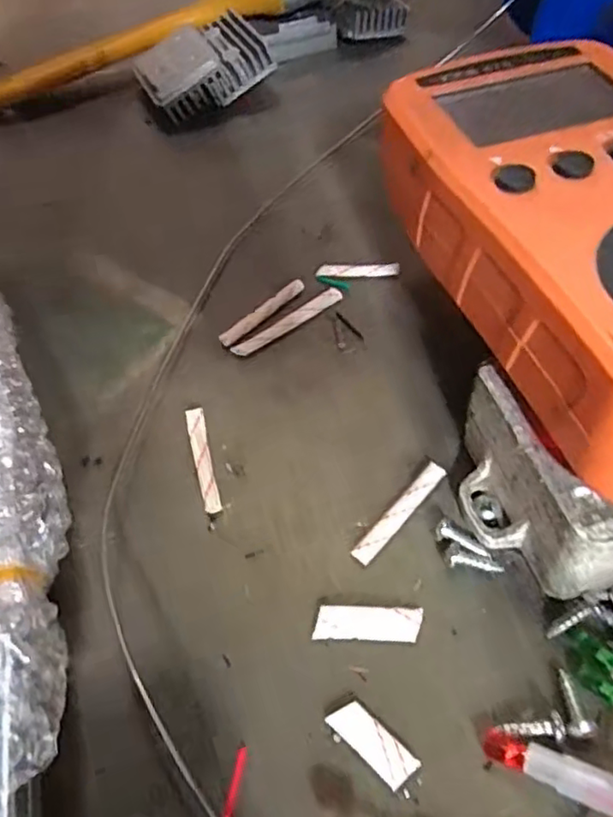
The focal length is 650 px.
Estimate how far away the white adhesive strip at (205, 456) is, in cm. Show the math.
Opposite edges: (192, 408), (214, 516)
True size: about 3.0 cm
Size in pixels = sqrt((214 - 192)^2 + (516 - 408)^2) = 110 px
Depth = focal length * true size / size in pixels = 650 * 3.0 / 110 = 17.7 cm
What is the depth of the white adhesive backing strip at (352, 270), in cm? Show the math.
Opposite edges: (316, 272), (400, 270)
True size: about 2.9 cm
Size in pixels = sqrt((400 - 316)^2 + (272 - 270)^2) = 84 px
Depth = focal length * true size / size in pixels = 650 * 2.9 / 84 = 22.4 cm
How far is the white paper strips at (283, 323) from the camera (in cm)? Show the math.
Opposite edges: (235, 356), (340, 291)
True size: about 4.0 cm
Size in pixels = sqrt((340 - 235)^2 + (356 - 291)^2) = 123 px
Depth = focal length * true size / size in pixels = 650 * 4.0 / 123 = 21.1 cm
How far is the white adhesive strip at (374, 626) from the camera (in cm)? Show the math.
Opposite edges: (315, 622), (421, 625)
True size: about 2.4 cm
Size in pixels = sqrt((421 - 315)^2 + (625 - 622)^2) = 106 px
Depth = focal length * true size / size in pixels = 650 * 2.4 / 106 = 14.7 cm
